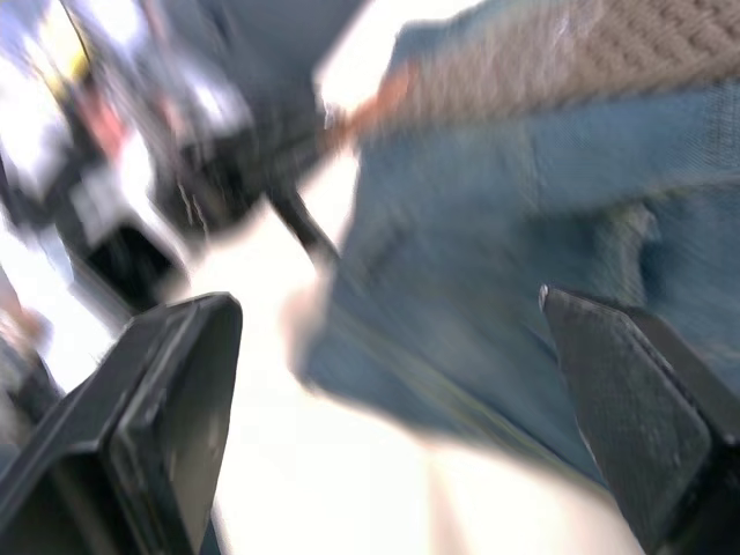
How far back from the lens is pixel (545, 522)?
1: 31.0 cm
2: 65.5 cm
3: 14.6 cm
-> 3
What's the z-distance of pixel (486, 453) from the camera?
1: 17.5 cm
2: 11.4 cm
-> 1
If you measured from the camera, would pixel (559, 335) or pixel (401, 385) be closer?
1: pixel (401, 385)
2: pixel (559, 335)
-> 2
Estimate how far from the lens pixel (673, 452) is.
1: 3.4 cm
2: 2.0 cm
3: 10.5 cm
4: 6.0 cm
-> 4
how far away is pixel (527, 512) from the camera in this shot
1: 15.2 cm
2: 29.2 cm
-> 1
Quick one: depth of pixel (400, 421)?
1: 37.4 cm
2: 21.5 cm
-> 2
